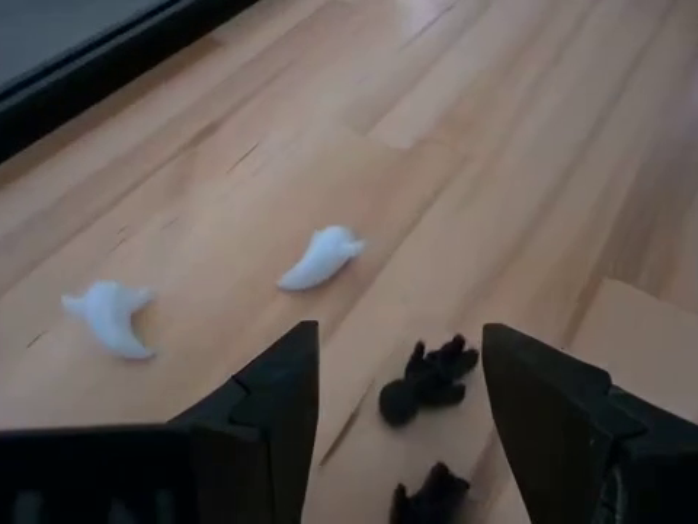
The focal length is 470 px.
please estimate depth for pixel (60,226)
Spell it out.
Twenty centimetres
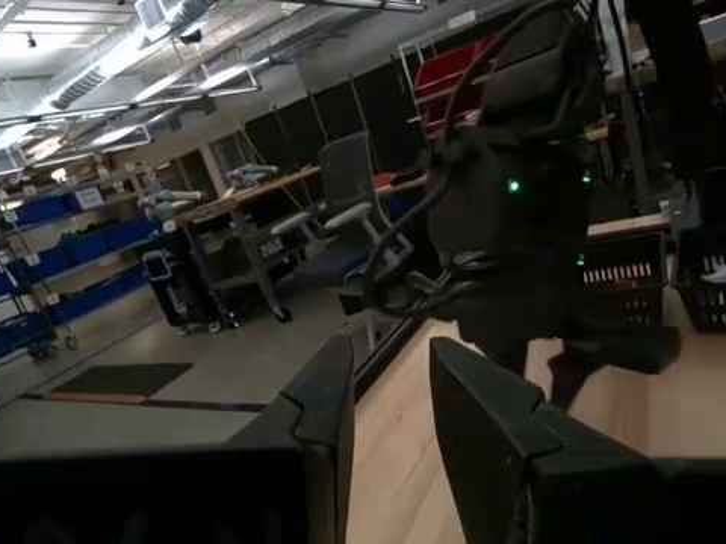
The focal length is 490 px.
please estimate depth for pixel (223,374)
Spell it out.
Three hundred eleven centimetres
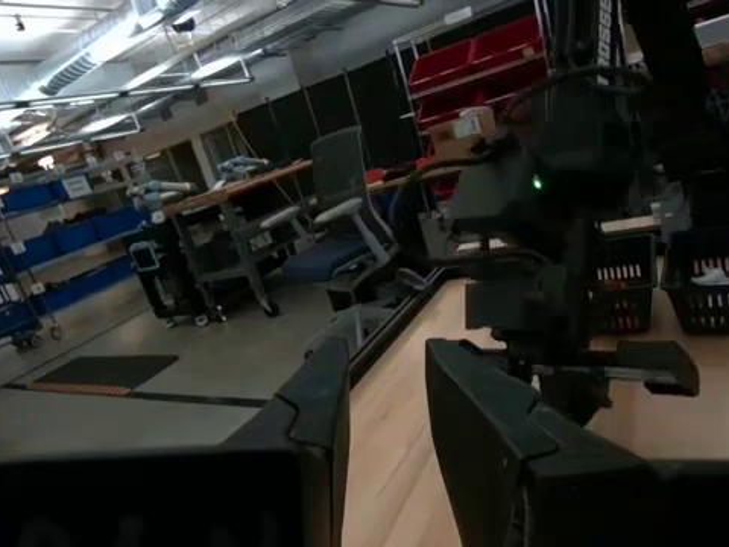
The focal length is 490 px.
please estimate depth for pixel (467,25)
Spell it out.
Three hundred fifty-six centimetres
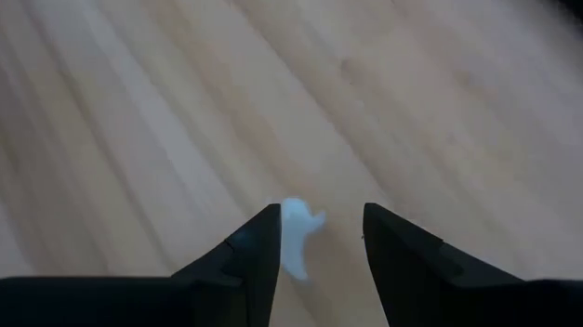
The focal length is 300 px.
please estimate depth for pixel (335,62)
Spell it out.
Fifteen centimetres
